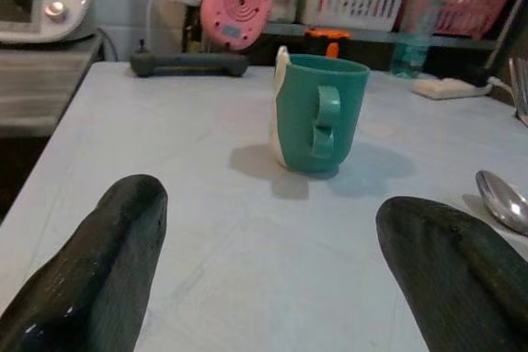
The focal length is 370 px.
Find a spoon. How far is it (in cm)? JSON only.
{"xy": [507, 202], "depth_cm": 28.7}
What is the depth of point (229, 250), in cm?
23.7
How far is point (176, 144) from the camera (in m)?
0.377
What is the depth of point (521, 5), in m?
0.871
